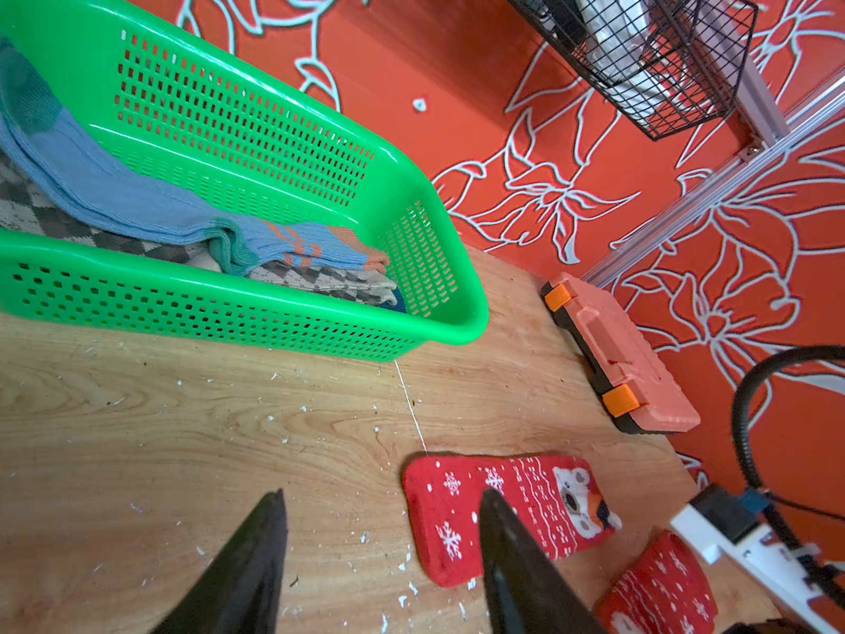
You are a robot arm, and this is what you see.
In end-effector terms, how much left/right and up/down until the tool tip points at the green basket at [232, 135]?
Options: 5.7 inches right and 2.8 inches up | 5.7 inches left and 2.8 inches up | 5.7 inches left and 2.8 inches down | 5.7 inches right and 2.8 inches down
5.7 inches left and 2.8 inches up
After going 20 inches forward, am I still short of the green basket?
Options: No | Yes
No
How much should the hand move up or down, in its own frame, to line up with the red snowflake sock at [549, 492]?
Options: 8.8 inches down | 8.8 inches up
8.8 inches down
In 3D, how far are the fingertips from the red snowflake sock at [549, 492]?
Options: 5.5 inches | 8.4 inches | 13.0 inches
13.0 inches
